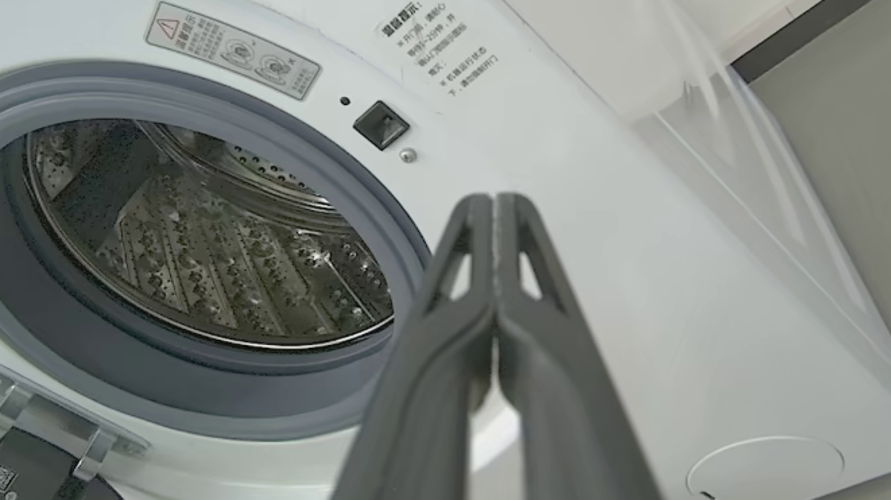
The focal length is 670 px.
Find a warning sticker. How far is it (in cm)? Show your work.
Location: (186, 33)
Endpoints: (153, 20), (313, 80)
Apparent size = √((313 - 153)² + (80 - 20)²) = 171 px
Actual size ≈ 8.1 cm
Depth = focal length · actual size / apparent size = 670 · 8.1 / 171 = 31.7 cm
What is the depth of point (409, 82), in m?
0.31
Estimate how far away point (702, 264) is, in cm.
36.9
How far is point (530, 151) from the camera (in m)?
0.33
